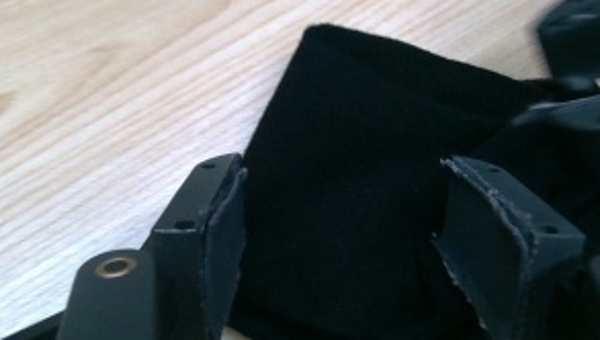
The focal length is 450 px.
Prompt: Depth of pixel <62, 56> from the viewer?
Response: That's 14.7 cm.

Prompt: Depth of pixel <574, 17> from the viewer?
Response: That's 9.1 cm.

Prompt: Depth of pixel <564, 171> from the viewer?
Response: That's 9.0 cm.

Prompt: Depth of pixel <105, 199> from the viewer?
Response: That's 12.4 cm.

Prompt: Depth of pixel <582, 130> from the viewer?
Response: That's 7.6 cm.

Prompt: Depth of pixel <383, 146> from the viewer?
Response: That's 11.5 cm.

